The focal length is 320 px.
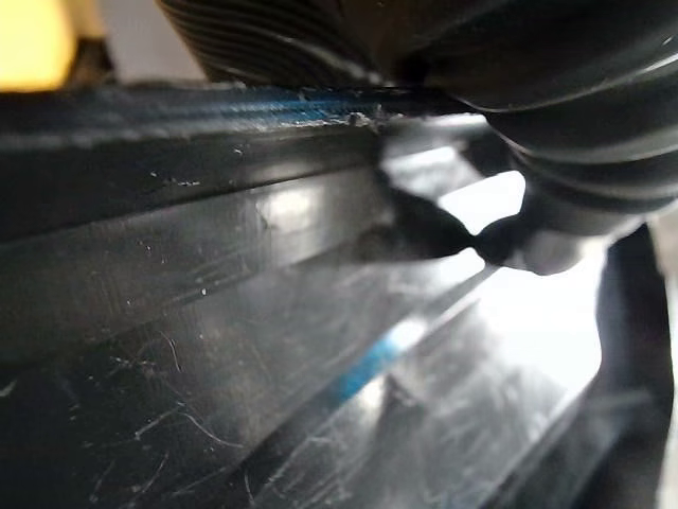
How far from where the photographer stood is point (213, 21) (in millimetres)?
99

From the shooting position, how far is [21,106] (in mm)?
40

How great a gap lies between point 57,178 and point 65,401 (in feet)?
0.11

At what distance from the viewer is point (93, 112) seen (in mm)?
44

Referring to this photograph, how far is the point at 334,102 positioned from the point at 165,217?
3.7cm

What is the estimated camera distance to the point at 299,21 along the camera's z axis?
0.08 meters

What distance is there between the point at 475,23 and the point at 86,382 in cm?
8.1

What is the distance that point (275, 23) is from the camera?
0.09m

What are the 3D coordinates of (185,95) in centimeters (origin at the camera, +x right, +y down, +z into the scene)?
(-2.5, -2.6, 4.9)

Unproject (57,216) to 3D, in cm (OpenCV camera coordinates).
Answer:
(-4.2, -0.7, 4.6)

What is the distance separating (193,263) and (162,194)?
0.01 metres

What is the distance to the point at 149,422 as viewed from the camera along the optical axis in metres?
0.06

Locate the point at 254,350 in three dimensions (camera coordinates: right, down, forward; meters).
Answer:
(-0.021, 0.019, 0.070)

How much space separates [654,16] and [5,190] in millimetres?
96

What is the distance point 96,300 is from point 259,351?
3.1cm

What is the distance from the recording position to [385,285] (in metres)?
0.09

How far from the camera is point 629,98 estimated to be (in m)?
0.04

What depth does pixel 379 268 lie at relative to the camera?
3.48 inches
